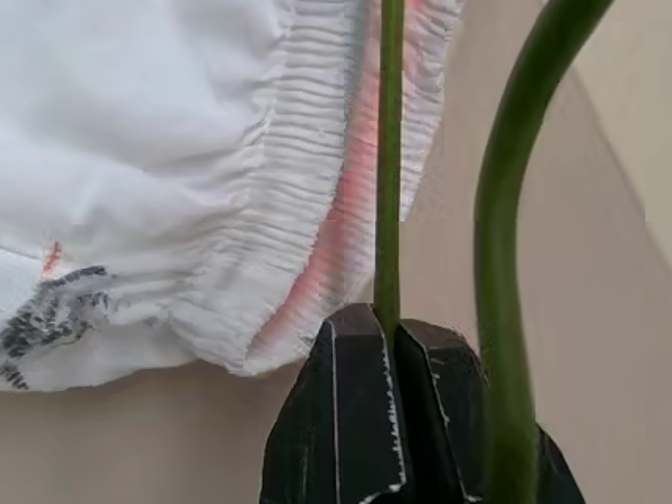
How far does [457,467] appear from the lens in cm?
6.0

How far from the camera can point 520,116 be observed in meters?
0.06

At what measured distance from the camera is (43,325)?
0.12 metres

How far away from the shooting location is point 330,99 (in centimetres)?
13.5

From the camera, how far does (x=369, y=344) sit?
73 mm

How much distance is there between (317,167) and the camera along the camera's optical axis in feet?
0.44

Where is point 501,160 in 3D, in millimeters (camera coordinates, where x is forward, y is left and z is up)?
(61, -16, 9)

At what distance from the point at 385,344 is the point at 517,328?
18 millimetres

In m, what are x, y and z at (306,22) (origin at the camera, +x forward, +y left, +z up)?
(0.133, 0.006, 0.048)

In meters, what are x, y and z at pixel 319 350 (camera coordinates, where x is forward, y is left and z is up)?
(0.074, 0.002, -0.012)

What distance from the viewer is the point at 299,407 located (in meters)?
0.07

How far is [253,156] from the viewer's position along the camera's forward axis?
0.438 ft

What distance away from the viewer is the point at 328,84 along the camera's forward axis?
0.443ft
